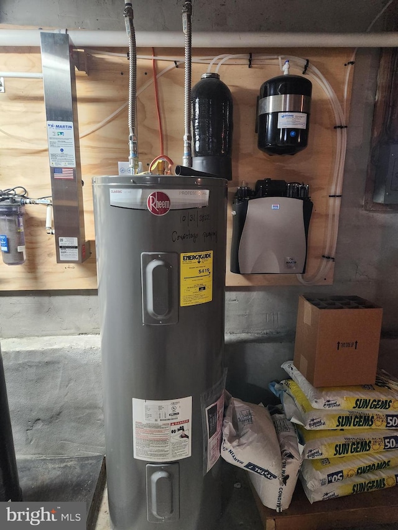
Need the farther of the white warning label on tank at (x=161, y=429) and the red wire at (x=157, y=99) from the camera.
I think the red wire.
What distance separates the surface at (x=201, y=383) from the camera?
136.7 cm or so.
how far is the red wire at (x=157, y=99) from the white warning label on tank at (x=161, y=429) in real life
About 135.8 cm.
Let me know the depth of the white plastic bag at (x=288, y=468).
Maybe 149.9 cm.
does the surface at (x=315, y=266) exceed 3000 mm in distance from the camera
No
